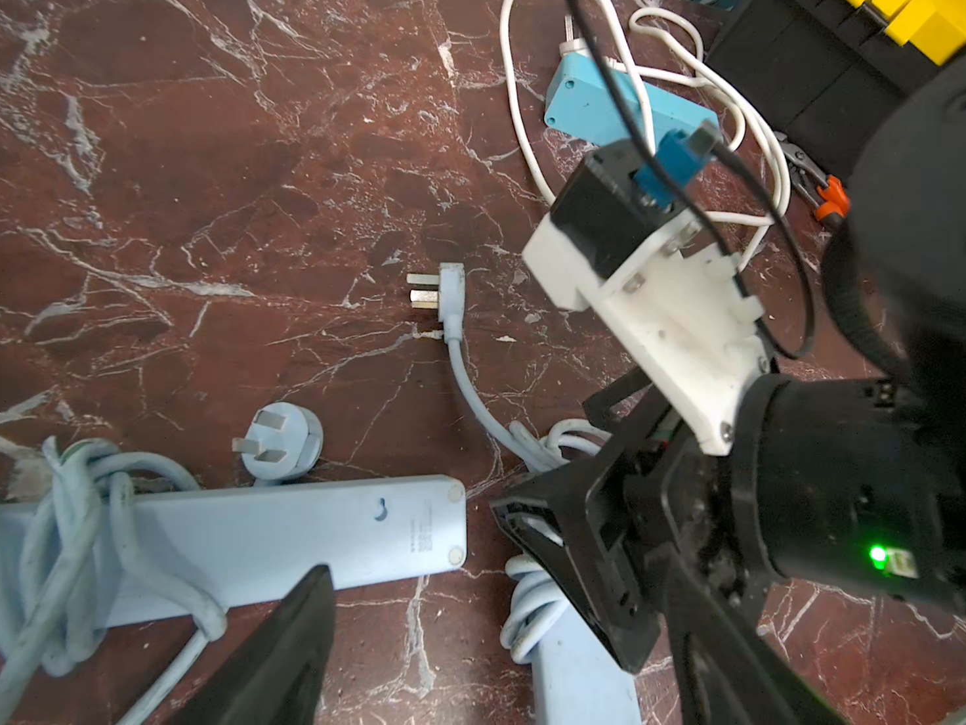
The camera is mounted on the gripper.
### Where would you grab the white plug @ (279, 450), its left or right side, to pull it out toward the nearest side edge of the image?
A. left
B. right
A. left

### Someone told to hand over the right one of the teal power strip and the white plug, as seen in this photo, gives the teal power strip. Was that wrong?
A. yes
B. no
B. no

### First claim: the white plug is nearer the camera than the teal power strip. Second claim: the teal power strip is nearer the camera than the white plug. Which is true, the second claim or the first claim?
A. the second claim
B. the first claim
B. the first claim

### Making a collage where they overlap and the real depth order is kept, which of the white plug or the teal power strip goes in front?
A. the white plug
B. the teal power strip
A. the white plug

